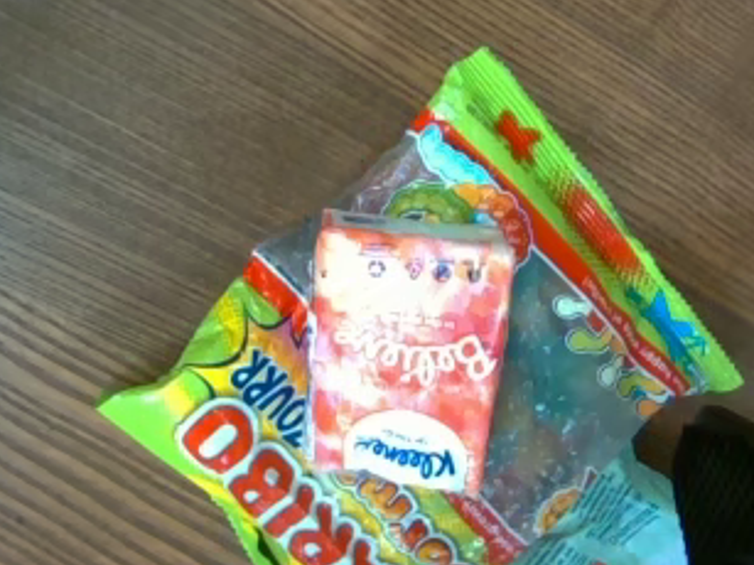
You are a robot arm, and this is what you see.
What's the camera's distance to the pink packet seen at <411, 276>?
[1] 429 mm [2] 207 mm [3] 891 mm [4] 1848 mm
2
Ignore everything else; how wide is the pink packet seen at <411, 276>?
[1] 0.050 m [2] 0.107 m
1
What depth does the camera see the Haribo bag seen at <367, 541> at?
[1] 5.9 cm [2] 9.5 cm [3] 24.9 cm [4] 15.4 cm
3
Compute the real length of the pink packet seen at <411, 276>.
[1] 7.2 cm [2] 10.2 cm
1
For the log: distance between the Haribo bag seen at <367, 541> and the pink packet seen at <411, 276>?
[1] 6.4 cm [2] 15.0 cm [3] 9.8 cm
3
